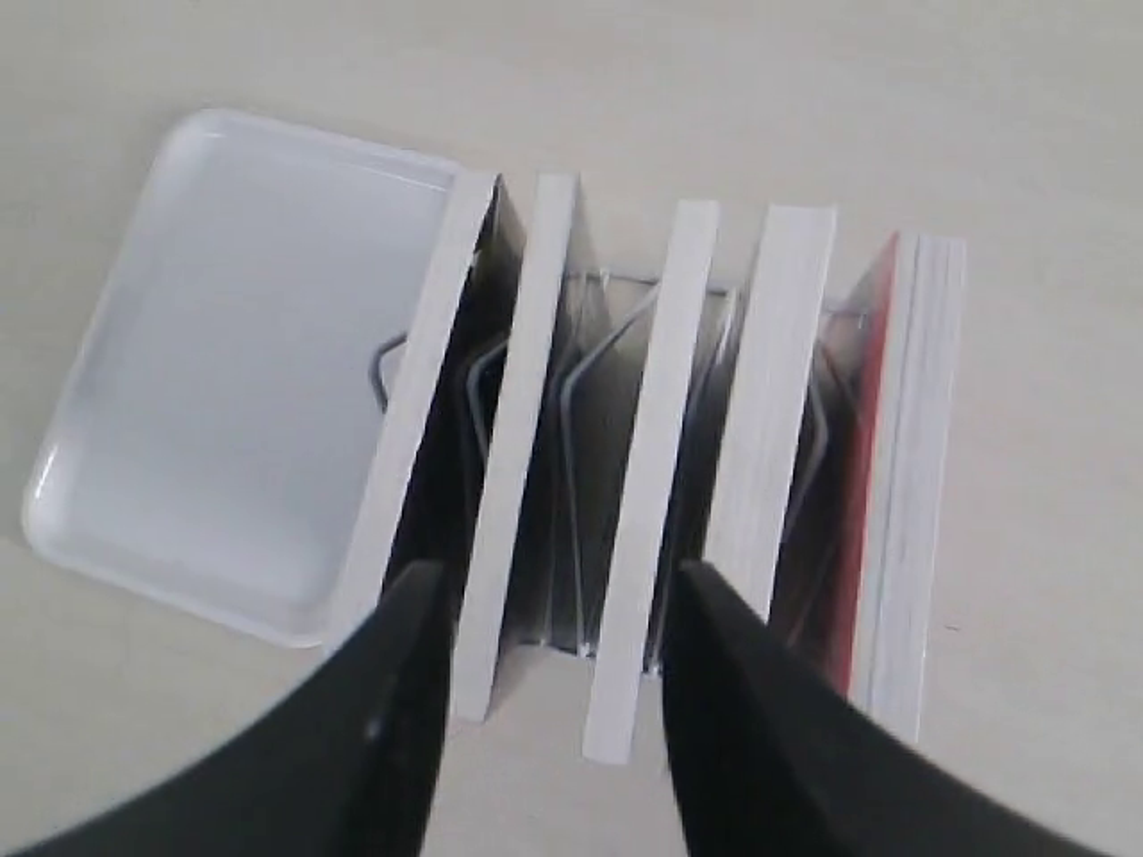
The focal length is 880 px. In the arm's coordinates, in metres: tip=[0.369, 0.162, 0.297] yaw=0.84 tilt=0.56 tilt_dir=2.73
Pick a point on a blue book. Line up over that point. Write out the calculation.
Blue book: pixel (654, 465)
Going straight down, the gripper lands at: (634, 590)
Offset right in the picture: about 0.005 m
Offset up in the picture: about 0.031 m
Picture right, in the arm's axes = (cos(yaw), sin(yaw)) = (cos(0.84), sin(0.84)) = (0.667, 0.745)
Picture up, in the arm's axes = (-sin(yaw), cos(yaw)) = (-0.745, 0.667)
Move = offset right * picture right + offset up * picture up = 0.005 * (0.667, 0.745) + 0.031 * (-0.745, 0.667) = (-0.020, 0.024) m
New position = tip + move = (0.369, 0.162) + (-0.020, 0.024) = (0.349, 0.186) m
Length of the move = sqrt((-0.020)^2 + 0.024^2) = 0.031 m
Lined up to begin with (within 0.02 m)? 0.031 >= 0.02, so no
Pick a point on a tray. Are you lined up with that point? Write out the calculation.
Tray: pixel (215, 357)
Going straight down, the gripper lands at: (634, 590)
Offset right in the picture: about -0.243 m
Offset up in the picture: about 0.107 m
Picture right, in the arm's axes = (cos(yaw), sin(yaw)) = (cos(0.84), sin(0.84)) = (0.667, 0.745)
Picture up, in the arm's axes = (-sin(yaw), cos(yaw)) = (-0.745, 0.667)
Move = offset right * picture right + offset up * picture up = -0.243 * (0.667, 0.745) + 0.107 * (-0.745, 0.667) = (-0.242, -0.110) m
New position = tip + move = (0.369, 0.162) + (-0.242, -0.110) = (0.127, 0.052) m
Length of the move = sqrt((-0.242)^2 + (-0.110)^2) = 0.266 m
Lined up (within 0.02 m)? 0.266 >= 0.02, so no
